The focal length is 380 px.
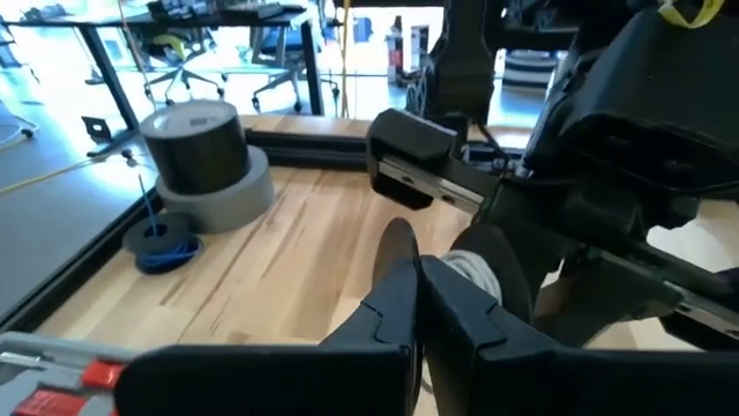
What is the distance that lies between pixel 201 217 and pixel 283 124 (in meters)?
0.279

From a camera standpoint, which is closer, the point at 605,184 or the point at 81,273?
the point at 605,184

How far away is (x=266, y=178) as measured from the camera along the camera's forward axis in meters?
0.478

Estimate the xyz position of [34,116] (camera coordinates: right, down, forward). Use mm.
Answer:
(-2800, -789, 3051)

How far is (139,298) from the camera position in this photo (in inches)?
14.73

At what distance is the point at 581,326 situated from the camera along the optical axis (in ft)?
0.506

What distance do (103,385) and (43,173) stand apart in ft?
9.025

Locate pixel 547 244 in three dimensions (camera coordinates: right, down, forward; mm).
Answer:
(76, 14, 162)

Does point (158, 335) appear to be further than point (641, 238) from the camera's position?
Yes

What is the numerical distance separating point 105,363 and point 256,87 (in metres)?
3.241

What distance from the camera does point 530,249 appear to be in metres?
0.163

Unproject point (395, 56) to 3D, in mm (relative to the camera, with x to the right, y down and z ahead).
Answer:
(192, -1333, 3189)

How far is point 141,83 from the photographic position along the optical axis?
120.57 inches

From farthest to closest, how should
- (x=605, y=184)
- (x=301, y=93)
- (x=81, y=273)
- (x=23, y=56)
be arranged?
1. (x=23, y=56)
2. (x=301, y=93)
3. (x=81, y=273)
4. (x=605, y=184)

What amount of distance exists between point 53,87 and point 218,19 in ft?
9.257

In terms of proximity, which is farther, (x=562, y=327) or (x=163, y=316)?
(x=163, y=316)

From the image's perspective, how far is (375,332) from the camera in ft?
0.204

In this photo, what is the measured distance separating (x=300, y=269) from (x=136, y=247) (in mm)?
174

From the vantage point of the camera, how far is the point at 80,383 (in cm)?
28.7

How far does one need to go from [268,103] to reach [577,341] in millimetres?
3052

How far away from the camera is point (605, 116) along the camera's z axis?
124 millimetres

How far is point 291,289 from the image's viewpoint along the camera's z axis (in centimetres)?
37.9

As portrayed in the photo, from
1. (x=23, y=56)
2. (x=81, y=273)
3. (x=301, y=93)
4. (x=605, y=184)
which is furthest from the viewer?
(x=23, y=56)
